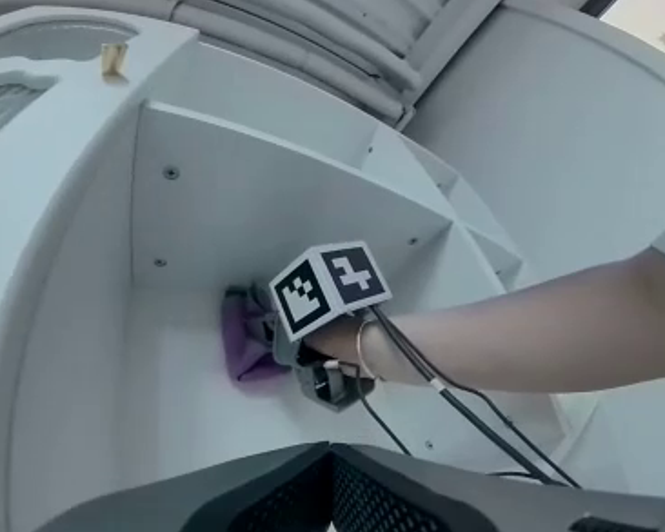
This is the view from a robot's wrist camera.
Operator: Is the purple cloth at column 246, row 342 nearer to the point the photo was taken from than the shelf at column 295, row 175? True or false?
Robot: False.
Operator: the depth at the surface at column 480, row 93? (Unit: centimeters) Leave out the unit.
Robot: 106.1
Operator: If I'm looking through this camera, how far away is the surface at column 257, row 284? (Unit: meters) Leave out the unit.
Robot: 0.384
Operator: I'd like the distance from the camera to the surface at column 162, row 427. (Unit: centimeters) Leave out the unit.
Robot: 24.1
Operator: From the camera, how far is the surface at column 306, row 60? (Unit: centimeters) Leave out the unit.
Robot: 93.5
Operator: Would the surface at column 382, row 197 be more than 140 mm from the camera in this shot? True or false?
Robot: True.
